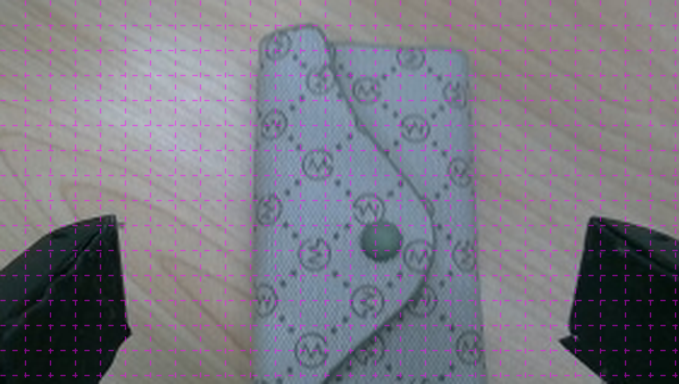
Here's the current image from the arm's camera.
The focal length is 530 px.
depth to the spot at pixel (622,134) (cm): 18.2
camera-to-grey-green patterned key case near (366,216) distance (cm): 14.2
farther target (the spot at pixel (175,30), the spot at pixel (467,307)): spot at pixel (175,30)
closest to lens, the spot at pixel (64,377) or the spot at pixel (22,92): spot at pixel (64,377)
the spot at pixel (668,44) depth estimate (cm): 19.2
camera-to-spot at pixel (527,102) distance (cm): 18.1
